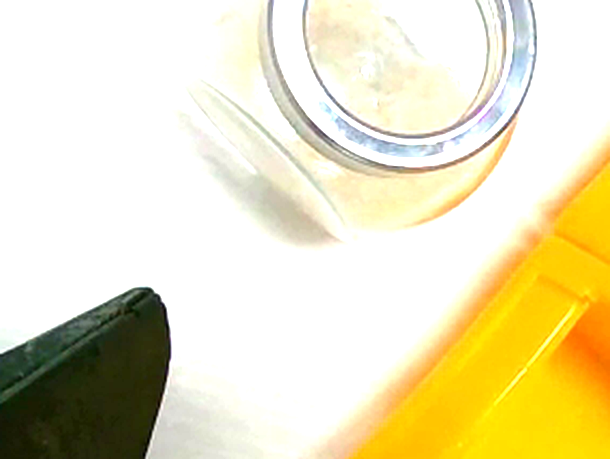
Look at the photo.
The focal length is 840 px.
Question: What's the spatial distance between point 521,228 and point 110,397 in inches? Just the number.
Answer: 8.6

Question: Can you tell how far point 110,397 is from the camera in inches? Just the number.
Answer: 5.0

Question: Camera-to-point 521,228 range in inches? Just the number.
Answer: 12.4

